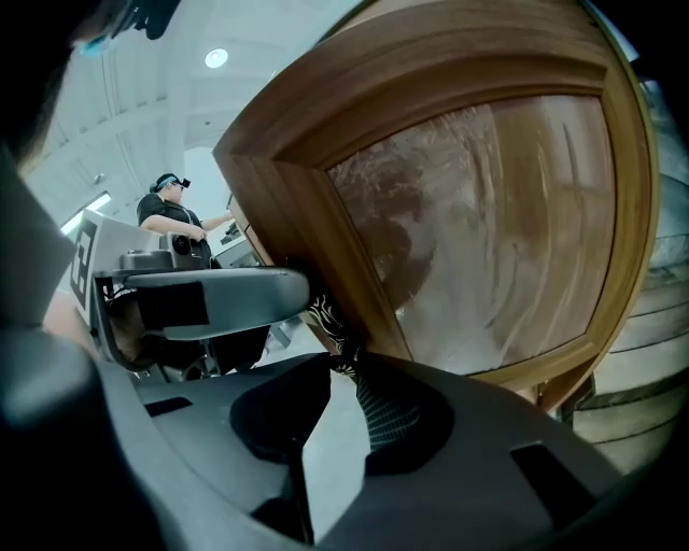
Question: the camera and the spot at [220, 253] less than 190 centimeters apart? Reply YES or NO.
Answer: YES

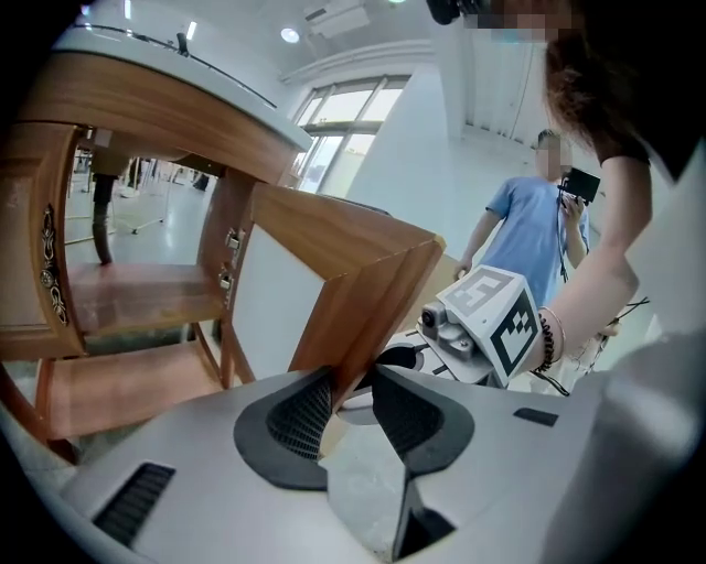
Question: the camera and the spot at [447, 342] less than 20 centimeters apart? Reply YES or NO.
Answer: YES

